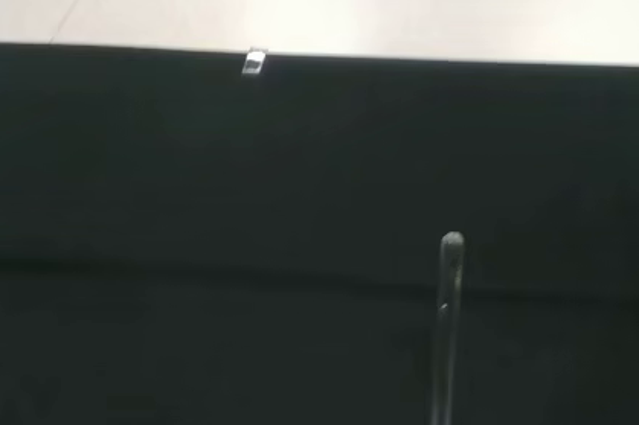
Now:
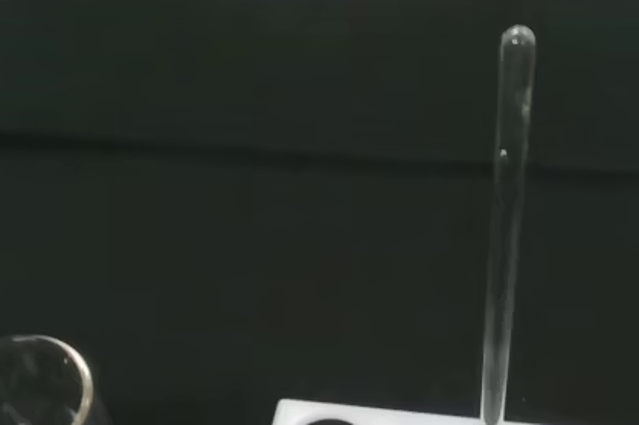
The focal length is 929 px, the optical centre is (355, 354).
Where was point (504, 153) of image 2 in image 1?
[444, 306]
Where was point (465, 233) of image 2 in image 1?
[404, 338]
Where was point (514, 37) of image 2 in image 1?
[450, 239]
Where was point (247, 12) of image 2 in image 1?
[215, 153]
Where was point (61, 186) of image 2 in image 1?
[65, 301]
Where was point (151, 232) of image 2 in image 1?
[145, 339]
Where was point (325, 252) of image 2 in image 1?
[291, 354]
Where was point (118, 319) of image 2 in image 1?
[122, 412]
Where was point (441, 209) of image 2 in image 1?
[384, 319]
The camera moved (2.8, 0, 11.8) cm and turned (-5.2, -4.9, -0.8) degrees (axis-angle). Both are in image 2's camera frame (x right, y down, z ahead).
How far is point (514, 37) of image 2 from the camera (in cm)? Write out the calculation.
In image 1: (450, 239)
Lens distortion: small
Corrected for the turn = (450, 239) rotated by (5.2, 4.9, 0.8) degrees = (536, 152)
Parallax in y = 152 - 37 = 115 px
Pixels from centre = 152 - 354 = -202 px
Depth = (focal length * move down - pixels from centre * move ahead) / parallax = (929 * 0 - (-202) * 11.8) / 115 = (0 - (-2383.6)) / 115 = 2383.6 / 115 = 20.7 cm
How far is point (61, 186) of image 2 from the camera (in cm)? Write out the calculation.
In image 1: (65, 301)
Lens distortion: small
Corrected for the turn = (65, 301) rotated by (5.2, 4.9, 0.8) degrees = (149, 214)
Parallax in x = 149 - 61 = 88 px
Pixels from centre = 149 - 355 = -206 px
Depth = (focal length * move right - pixels from centre * move ahead) / parallax = (929 * 2.8 - (-206) * 11.8) / 88 = (2601.2 - (-2430.8)) / 88 = 5032 / 88 = 57.2 cm
